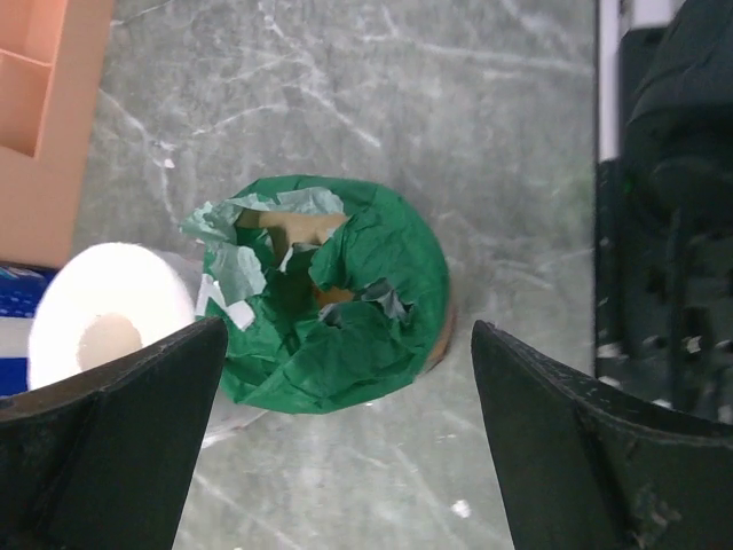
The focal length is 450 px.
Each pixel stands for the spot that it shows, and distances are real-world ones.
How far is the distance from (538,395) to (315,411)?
0.107 meters

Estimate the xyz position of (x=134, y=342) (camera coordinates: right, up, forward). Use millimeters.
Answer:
(-127, -35, 244)

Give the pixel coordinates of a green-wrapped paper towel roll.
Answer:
[332,292]

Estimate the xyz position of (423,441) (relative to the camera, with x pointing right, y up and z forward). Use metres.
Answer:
(0.037, -0.104, 0.283)

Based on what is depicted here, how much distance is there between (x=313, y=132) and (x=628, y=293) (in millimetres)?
235

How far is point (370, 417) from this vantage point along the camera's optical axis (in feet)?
0.966

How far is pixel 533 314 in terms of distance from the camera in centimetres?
27.5

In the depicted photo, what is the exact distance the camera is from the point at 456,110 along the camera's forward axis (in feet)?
0.996

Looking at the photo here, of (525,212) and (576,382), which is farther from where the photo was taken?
(525,212)

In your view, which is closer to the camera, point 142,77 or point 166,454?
point 166,454

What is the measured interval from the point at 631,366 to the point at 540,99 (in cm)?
17.4

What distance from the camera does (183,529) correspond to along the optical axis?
0.322 m

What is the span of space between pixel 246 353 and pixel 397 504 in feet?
0.521

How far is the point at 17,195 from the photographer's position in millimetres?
339

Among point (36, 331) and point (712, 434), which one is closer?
point (712, 434)

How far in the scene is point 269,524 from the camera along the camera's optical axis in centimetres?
30.5

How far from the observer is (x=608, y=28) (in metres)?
0.280

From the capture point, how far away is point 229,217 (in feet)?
0.637
